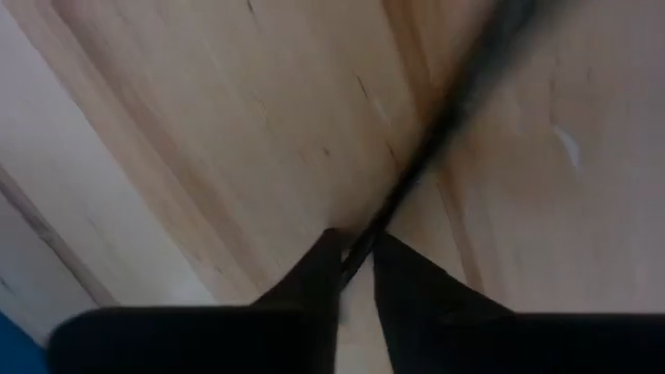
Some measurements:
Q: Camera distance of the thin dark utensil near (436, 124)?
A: The thin dark utensil near (436, 124) is at a depth of 8.3 cm.
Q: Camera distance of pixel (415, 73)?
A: Pixel (415, 73) is at a depth of 7.8 cm.
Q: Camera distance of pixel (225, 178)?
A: Pixel (225, 178) is at a depth of 9.7 cm.
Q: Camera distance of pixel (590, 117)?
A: Pixel (590, 117) is at a depth of 7.8 cm.
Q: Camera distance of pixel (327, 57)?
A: Pixel (327, 57) is at a depth of 7.9 cm.
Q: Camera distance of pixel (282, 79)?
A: Pixel (282, 79) is at a depth of 8.3 cm.
